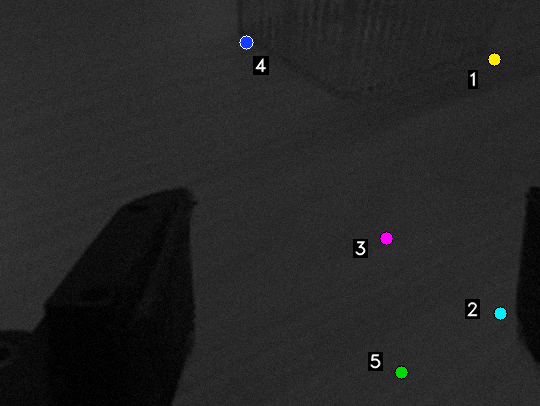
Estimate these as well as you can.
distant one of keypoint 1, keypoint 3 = keypoint 1
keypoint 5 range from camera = 15 cm
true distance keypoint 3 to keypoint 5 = 5 cm
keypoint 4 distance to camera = 29 cm
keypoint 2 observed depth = 17 cm
